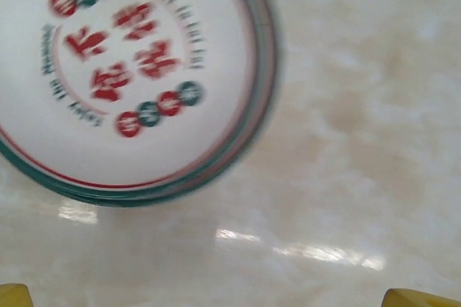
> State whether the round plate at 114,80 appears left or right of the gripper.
Left.
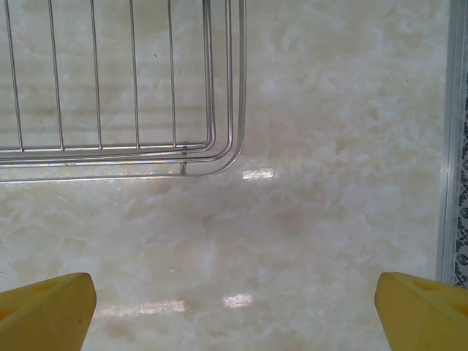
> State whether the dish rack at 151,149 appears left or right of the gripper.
Left.
